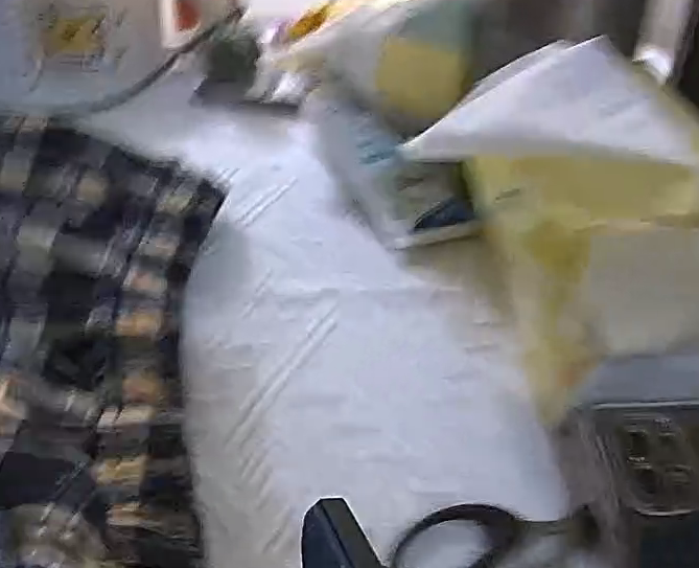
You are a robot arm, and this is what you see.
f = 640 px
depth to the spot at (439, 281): 289 mm.
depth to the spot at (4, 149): 280 mm.
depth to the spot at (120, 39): 404 mm.
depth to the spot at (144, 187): 273 mm.
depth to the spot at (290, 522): 187 mm.
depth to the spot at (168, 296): 233 mm.
